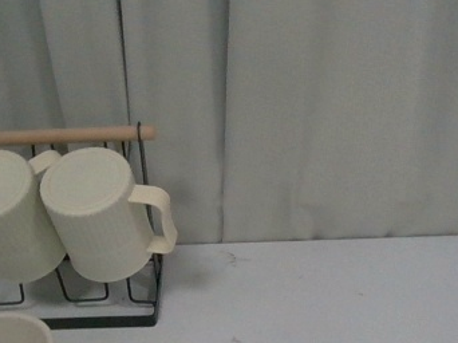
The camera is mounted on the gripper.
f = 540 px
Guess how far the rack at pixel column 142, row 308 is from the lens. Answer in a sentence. From the lens, the rack at pixel column 142, row 308 is about 53.1 centimetres away.
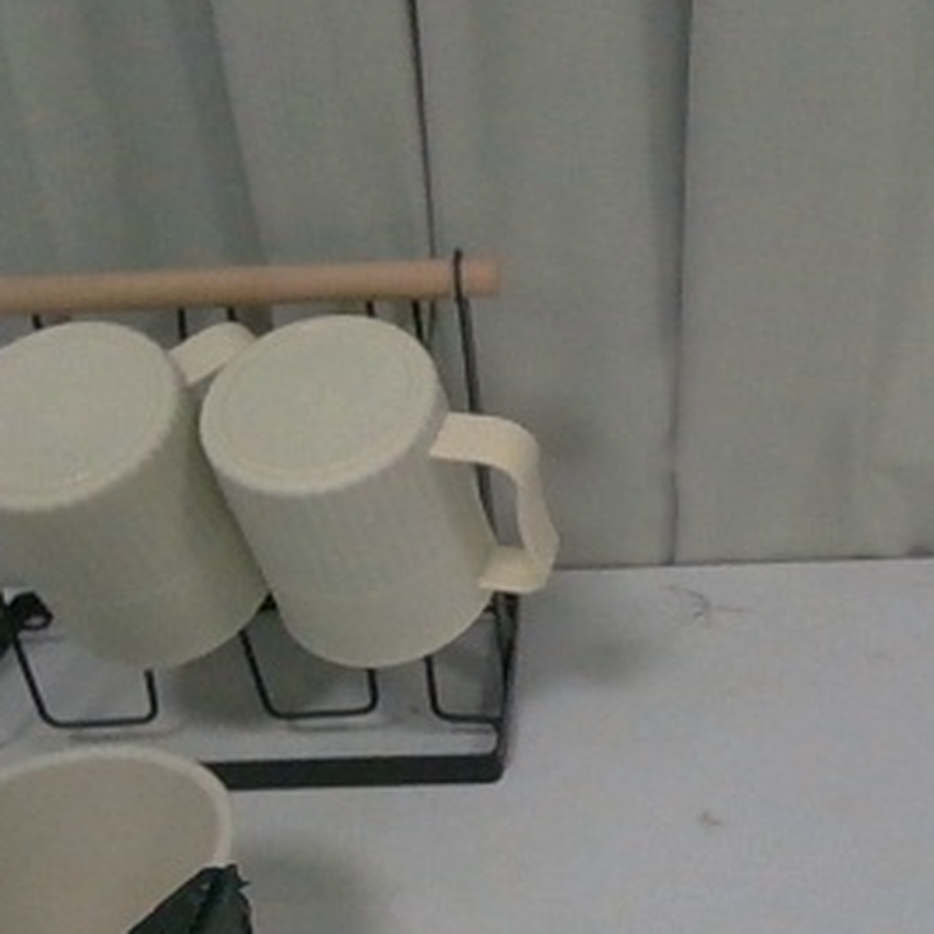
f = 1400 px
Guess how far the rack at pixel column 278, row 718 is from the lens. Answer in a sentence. From the lens, the rack at pixel column 278, row 718 is about 53.4 centimetres away.
